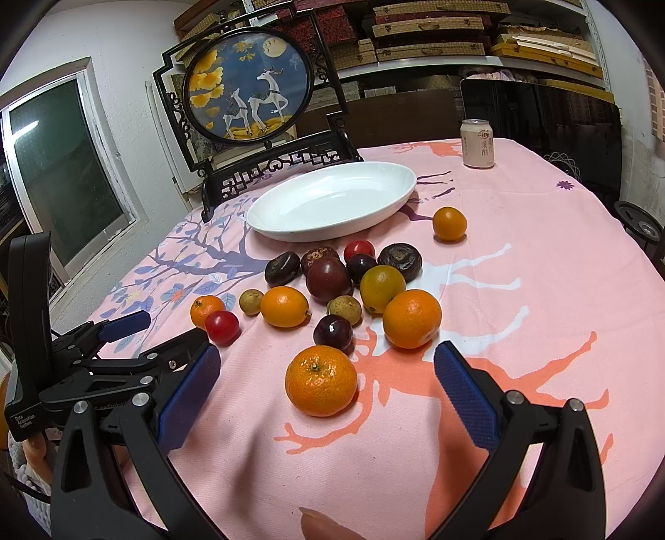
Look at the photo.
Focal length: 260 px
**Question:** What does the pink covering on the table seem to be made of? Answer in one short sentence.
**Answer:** It seems to be made of printed fabric.

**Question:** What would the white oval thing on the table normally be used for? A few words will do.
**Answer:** serving or holding food

**Question:** which one is more distant the yellow-green fruit at pixel (381, 288) or the big tangerine at pixel (321, 380)
Answer in a sentence.
**Answer:** The yellow-green fruit is the farther one.

**Question:** how far is it the yellow-green fruit at pixel (381, 288) to the big tangerine at pixel (321, 380)
Tell me briefly.
**Answer:** Looks like 85 mm.

**Question:** The spot at (423, 477) or the spot at (390, 234): which one is nearer the camera? Answer in a sentence.
**Answer:** The nearer one is the spot at (423, 477).

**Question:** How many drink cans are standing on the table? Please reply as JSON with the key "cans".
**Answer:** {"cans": 1}

**Question:** How far is the dark plum at pixel (333, 331) from where the picture was taken? Tell me briefly.
**Answer:** About 172 mm.

